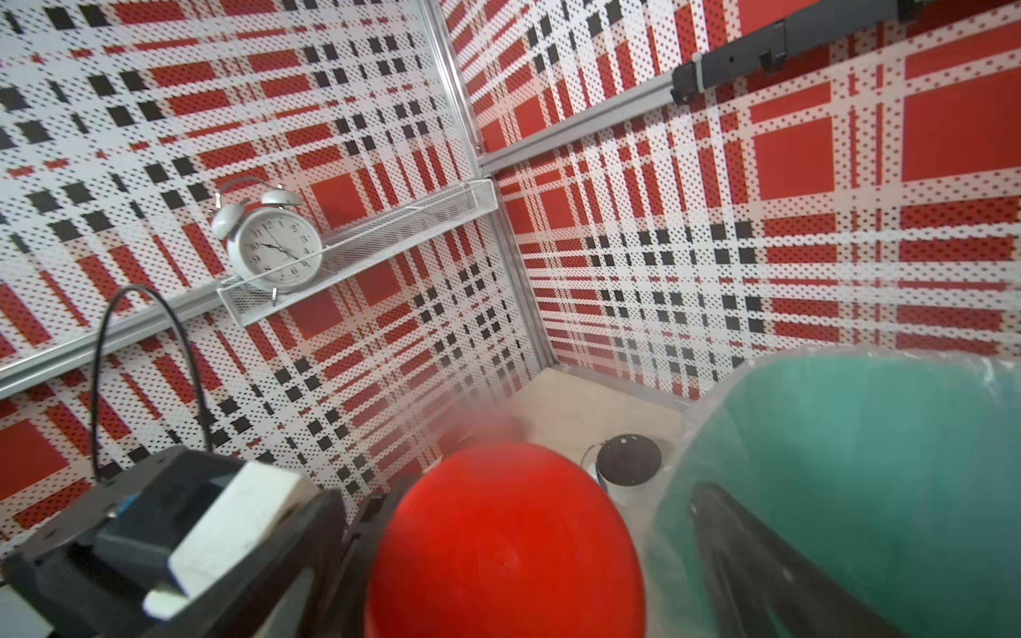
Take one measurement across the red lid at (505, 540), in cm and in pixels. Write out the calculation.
Physical span: about 5.8 cm
Edge pixels: (382, 540), (630, 540)
Span in pixels = 630 - 382 = 248 px
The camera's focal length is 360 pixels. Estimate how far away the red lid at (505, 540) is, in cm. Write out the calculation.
Distance = focal length * physical span / span in pixels = 360 * 5.8 / 248 = 8.4 cm
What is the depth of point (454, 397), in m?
0.800
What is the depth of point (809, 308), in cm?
44.6
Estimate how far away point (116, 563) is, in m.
0.100
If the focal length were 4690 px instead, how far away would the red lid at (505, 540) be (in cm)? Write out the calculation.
Distance = focal length * physical span / span in pixels = 4690 * 5.8 / 248 = 109.7 cm
